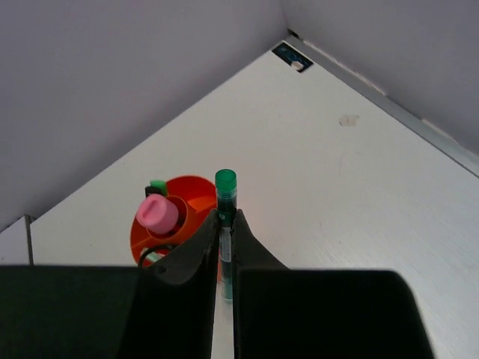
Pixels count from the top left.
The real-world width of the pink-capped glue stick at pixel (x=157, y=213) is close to 4.9 cm.
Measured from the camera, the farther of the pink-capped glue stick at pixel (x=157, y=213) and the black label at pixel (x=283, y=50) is the black label.
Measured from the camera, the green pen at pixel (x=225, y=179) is 12.5 cm away.
